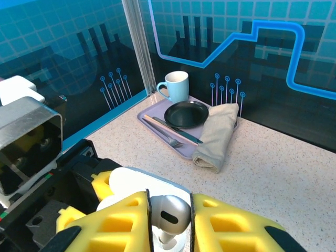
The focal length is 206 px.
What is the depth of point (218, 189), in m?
0.492
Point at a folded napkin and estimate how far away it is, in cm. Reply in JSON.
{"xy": [215, 134], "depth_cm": 59.6}
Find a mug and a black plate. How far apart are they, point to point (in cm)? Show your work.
Mug: at (175, 85), depth: about 71.5 cm
Black plate: at (186, 114), depth: about 71.2 cm
Gap across the image: about 10.7 cm
Depth gap = 71.5 - 71.2 = 0.3 cm
Total distance = sqrt(gap across the image^2 + depth gap^2) = sqrt(10.7^2 + 0.3^2) = 10.7 cm
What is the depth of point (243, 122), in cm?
65.6
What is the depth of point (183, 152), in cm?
59.1
